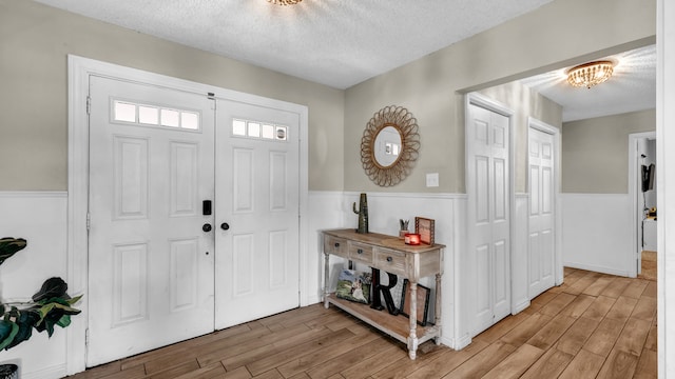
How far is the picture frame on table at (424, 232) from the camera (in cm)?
242.8
